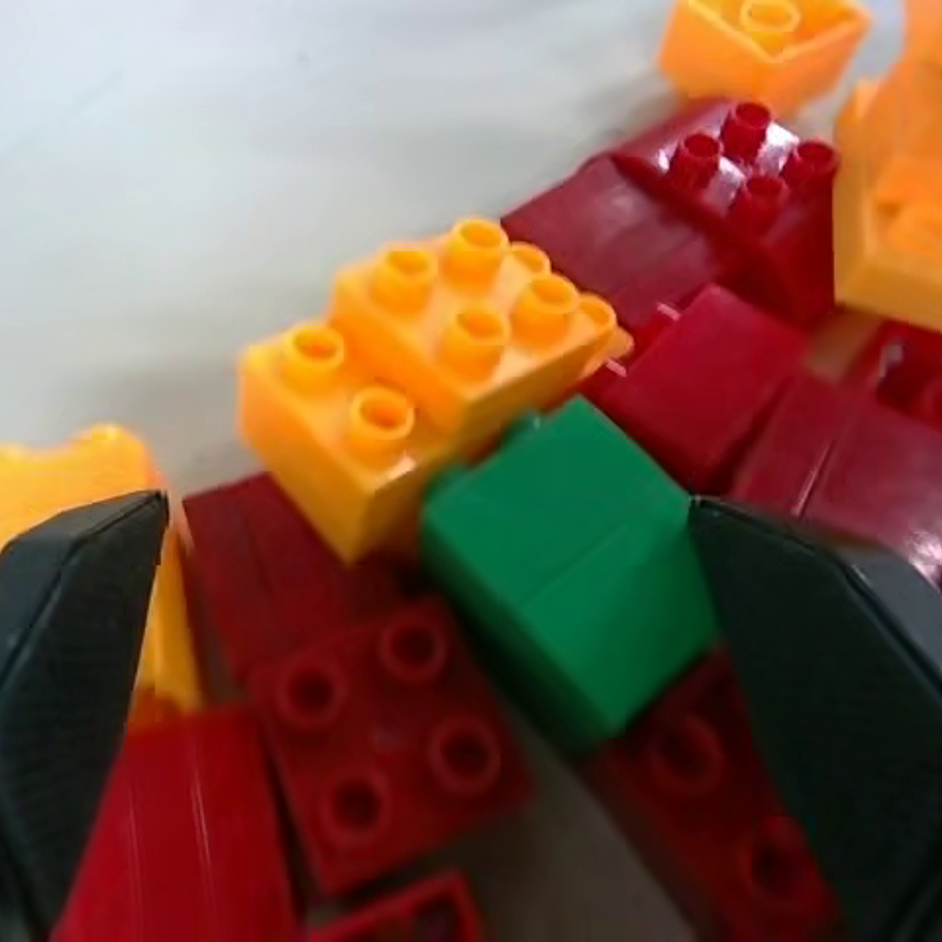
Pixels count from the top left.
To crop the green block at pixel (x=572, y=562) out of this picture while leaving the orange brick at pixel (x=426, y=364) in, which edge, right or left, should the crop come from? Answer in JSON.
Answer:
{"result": "right"}
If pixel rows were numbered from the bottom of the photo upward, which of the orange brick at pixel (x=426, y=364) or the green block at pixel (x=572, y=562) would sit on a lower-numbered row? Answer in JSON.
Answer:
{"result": "the green block"}
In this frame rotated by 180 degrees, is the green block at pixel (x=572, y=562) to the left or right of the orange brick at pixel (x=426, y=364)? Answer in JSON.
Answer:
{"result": "left"}
